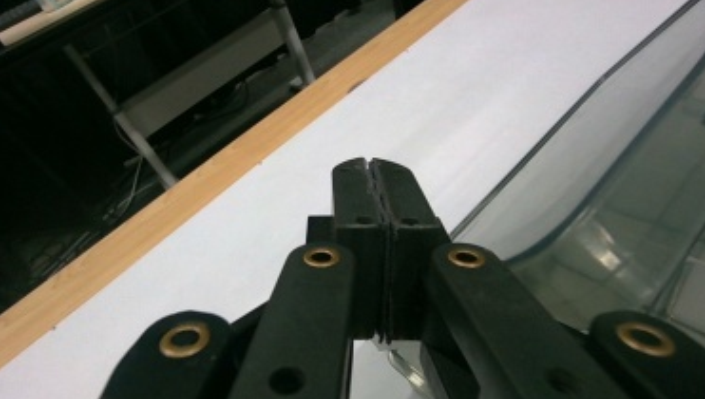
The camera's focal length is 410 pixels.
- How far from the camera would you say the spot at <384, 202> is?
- 9.7 centimetres.
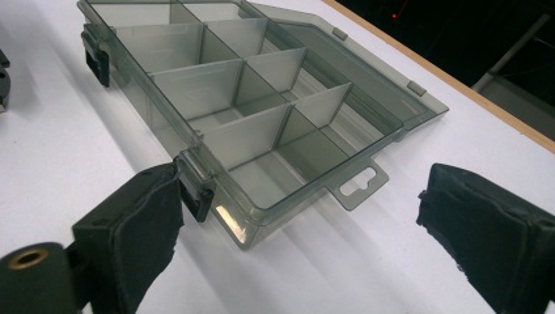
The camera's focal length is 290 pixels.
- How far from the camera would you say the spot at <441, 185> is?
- 8.3 centimetres.
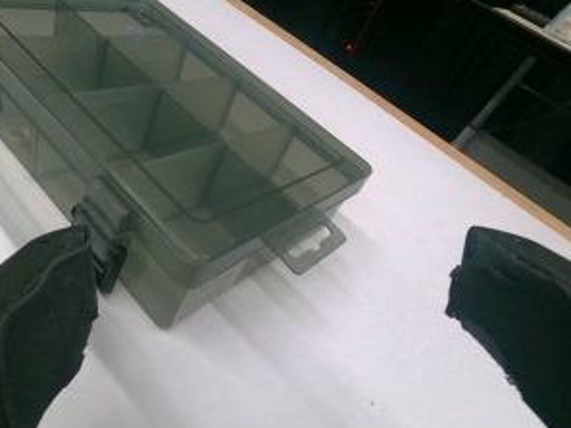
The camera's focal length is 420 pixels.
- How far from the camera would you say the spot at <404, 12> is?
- 185.3 centimetres.
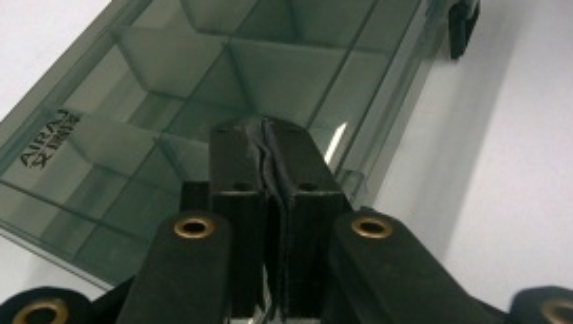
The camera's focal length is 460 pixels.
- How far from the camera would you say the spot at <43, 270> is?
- 17.5 centimetres.
